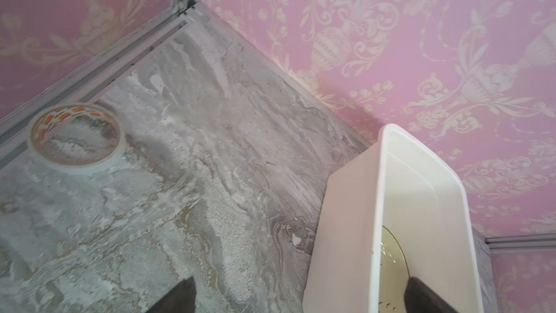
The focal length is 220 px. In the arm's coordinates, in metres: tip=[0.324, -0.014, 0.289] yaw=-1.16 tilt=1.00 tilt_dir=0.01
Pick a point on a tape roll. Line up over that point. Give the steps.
Tape roll: at (76, 134)
Spot straight below the gripper: (198, 277)
Offset right in the image ≈ -0.182 m
Offset up in the image ≈ 0.168 m
Image right, in the arm's axes = (cos(yaw), sin(yaw)) = (cos(-1.16), sin(-1.16)) = (0.399, -0.917)
Image up, in the arm's axes = (-sin(yaw), cos(yaw)) = (0.917, 0.399)
Move = offset right × image right + offset up × image up = -0.182 × (0.399, -0.917) + 0.168 × (0.917, 0.399) = (0.081, 0.234) m
Goal = tip + move = (0.324, -0.014) + (0.081, 0.234) = (0.405, 0.220) m
Length of the move = √(0.081² + 0.234²) = 0.248 m
Already lined up (within 0.02 m)? 0.248 ≥ 0.02, so no
